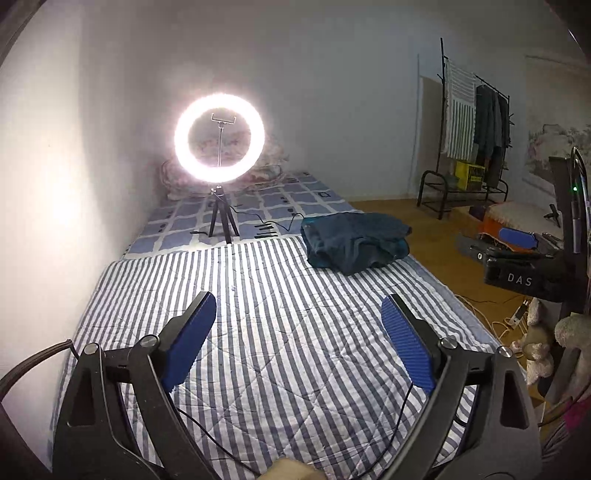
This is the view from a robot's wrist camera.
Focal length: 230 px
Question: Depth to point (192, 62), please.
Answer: 1.20 m

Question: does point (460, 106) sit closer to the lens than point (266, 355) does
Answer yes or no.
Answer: no

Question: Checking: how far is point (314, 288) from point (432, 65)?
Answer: 2.83 m

